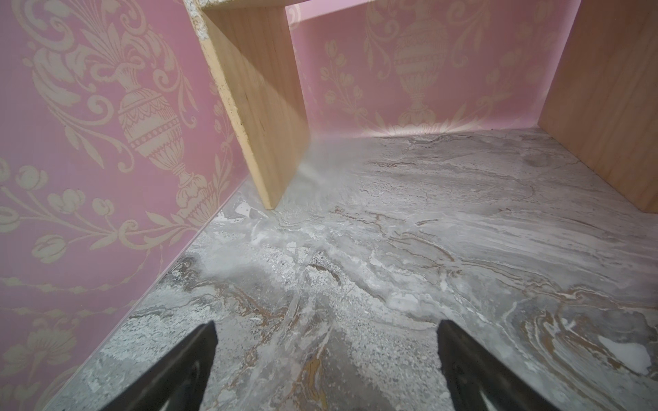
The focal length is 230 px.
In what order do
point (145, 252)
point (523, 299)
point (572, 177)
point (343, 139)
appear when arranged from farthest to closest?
point (343, 139)
point (145, 252)
point (572, 177)
point (523, 299)

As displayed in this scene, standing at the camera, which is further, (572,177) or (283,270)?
(572,177)

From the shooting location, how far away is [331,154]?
1.311ft

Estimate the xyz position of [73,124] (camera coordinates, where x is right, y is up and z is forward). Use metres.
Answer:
(-0.252, 0.072, 0.229)

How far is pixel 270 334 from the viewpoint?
18.4cm

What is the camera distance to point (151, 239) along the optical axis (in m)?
0.30

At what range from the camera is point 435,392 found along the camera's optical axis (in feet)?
0.46

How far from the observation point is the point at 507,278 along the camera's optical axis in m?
0.18

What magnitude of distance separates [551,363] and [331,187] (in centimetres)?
25.4

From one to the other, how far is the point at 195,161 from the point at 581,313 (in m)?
0.46

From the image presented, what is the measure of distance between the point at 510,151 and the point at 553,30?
0.536 ft

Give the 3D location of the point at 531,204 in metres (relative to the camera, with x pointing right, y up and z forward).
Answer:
(0.213, -0.003, 0.239)

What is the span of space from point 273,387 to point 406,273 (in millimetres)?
131

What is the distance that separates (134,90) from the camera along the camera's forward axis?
11.03 inches

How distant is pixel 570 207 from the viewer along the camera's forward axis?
22.9 centimetres

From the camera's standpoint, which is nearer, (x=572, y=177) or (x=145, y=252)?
(x=572, y=177)

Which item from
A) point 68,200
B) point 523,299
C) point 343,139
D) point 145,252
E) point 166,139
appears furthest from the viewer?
point 343,139

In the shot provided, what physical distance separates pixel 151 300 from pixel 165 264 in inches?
4.19

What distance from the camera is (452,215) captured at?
24.6 cm

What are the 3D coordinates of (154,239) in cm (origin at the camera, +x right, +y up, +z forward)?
(-23.0, -4.7, 30.8)

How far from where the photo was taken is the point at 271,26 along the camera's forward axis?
0.30 m

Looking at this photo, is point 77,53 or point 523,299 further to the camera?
point 77,53
